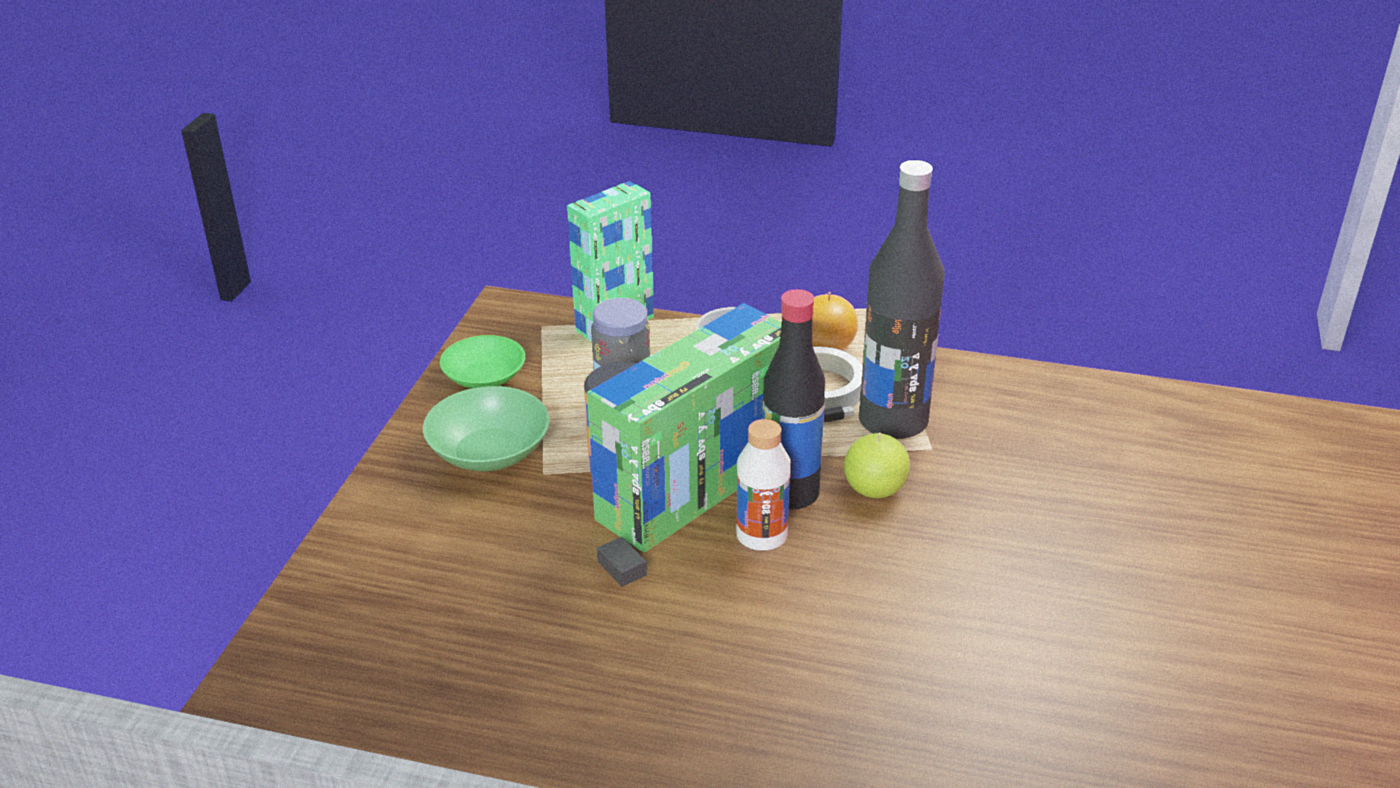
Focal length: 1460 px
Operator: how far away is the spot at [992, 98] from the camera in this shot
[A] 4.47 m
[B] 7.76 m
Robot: [A]
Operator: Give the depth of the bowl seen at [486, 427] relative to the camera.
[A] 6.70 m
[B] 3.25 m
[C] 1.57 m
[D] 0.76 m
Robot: [C]
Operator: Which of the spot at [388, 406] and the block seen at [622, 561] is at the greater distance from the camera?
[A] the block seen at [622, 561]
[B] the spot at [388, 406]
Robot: [B]
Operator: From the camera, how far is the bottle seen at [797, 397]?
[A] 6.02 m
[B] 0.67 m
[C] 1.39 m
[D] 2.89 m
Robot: [C]
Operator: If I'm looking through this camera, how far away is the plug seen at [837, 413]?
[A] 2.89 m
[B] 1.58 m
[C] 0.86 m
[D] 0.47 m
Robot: [B]
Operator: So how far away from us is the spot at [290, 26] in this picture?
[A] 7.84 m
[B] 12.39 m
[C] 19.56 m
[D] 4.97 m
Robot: [D]
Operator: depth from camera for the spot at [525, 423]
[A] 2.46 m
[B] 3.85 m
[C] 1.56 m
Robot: [C]
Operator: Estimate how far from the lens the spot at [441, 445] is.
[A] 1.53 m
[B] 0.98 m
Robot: [A]
